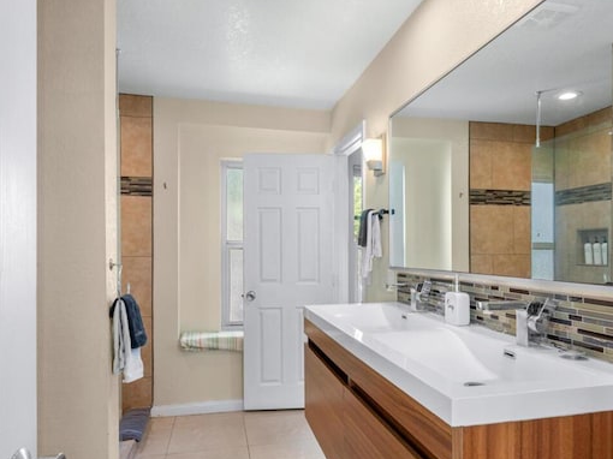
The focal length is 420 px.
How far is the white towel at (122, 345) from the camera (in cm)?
172.4
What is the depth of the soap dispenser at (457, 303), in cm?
170.2
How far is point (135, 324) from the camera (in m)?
1.774
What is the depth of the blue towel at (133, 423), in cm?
301.8
